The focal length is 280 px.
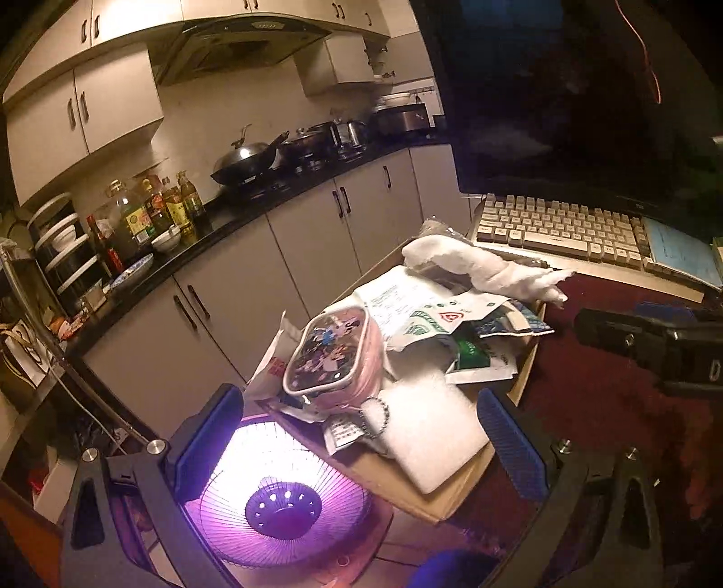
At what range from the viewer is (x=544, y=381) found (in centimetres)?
20.4

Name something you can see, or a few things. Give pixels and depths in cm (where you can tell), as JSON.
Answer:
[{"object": "open cardboard box", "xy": [398, 480], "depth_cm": 17.2}, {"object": "pink cartoon pouch", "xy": [335, 358], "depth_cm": 21.4}, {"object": "white cloth", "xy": [479, 267], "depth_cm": 25.4}, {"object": "wok", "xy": [244, 163], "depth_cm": 96.9}, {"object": "glowing purple heater", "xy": [280, 493]}, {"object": "foam sheet", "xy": [429, 434], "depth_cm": 16.7}]

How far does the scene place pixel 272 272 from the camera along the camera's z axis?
96.8cm

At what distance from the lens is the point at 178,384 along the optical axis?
0.726 metres

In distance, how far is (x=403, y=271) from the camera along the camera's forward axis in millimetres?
333

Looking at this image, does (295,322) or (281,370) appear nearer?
(281,370)

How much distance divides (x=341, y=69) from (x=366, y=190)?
0.871m

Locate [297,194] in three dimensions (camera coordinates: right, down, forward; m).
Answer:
(-0.242, -0.421, 0.981)

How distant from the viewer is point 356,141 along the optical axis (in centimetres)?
171.2

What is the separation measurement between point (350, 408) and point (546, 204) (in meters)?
0.458

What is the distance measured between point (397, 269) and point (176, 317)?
702 millimetres

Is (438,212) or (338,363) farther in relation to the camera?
(438,212)

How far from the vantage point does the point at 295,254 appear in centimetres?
103.9

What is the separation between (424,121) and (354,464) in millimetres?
1870

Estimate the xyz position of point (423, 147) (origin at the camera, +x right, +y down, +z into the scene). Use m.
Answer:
(0.387, -0.966, 1.483)

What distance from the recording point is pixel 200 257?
0.734 metres

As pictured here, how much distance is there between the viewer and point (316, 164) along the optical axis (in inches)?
48.83

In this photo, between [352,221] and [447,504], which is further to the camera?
[352,221]
